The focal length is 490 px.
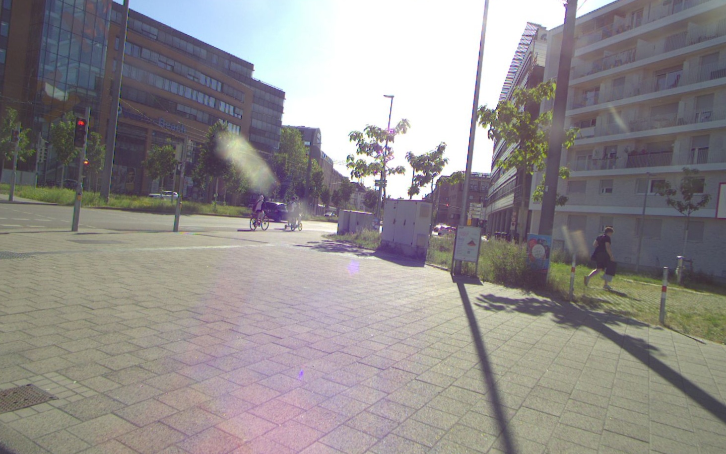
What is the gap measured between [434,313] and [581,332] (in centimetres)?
206

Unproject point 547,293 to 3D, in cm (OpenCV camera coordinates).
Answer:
(412, 143, 1105)

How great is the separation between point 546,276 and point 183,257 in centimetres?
846

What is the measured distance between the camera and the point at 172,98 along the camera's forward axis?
3114 inches

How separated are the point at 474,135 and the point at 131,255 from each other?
344 inches

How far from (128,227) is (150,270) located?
11.3m

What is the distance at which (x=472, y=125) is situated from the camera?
42.2 feet

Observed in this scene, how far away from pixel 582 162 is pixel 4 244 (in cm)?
4299

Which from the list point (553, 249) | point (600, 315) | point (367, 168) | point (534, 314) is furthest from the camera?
point (367, 168)

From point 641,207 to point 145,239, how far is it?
120 feet

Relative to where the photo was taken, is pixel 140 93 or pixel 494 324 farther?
pixel 140 93

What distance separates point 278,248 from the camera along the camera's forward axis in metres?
15.4

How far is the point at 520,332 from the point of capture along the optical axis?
6.66m

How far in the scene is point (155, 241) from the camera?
13.6 meters

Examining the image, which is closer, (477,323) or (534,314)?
(477,323)

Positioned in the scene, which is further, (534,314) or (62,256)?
(62,256)

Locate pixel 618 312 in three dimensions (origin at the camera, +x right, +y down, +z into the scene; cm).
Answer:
(489, 157, 947)

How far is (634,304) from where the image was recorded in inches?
432

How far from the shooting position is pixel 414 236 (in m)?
16.5

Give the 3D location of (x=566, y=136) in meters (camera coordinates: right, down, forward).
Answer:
(5.80, -2.48, 14.01)

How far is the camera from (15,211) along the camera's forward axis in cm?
1828

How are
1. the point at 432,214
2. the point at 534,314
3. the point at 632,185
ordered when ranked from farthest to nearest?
1. the point at 632,185
2. the point at 432,214
3. the point at 534,314

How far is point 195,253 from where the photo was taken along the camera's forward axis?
1164 cm
